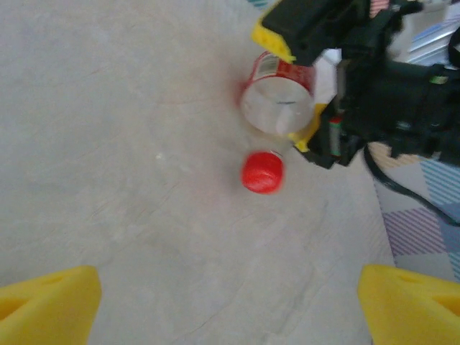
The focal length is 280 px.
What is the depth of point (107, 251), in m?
0.140
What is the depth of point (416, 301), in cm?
6.6
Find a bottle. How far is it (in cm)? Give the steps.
Position in the image: (277, 102)
Edges: (242, 115), (300, 134)
Size in the image = √((300 - 242)² + (134 - 115)²) = 61 px
Actual size ≈ 5.6 cm
Depth = focal length × actual size / size in the image = 280 × 5.6 / 61 = 25.7 cm
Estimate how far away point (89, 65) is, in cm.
15.8
